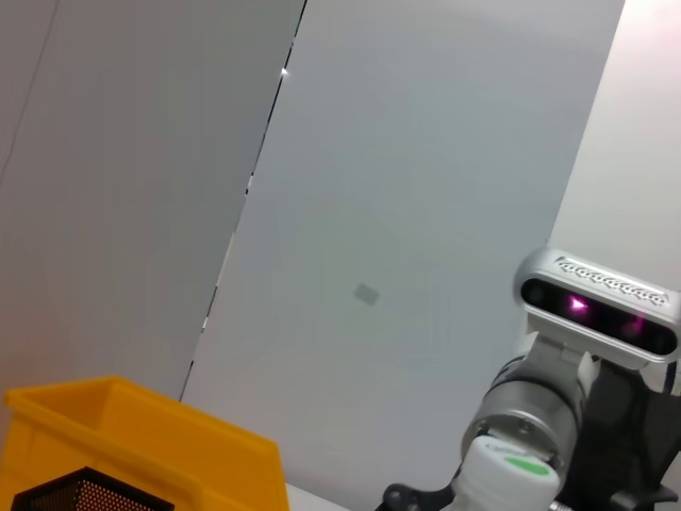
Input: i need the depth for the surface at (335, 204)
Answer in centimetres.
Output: approx. 85.6 centimetres
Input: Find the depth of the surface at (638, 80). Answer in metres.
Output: approx. 1.799 metres
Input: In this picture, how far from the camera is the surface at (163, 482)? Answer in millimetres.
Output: approx. 456 millimetres
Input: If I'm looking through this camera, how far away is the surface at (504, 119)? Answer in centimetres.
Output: approx. 83.1 centimetres
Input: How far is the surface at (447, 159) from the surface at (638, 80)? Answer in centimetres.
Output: approx. 123.9 centimetres
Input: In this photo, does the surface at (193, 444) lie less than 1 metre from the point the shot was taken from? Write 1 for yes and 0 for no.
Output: 1
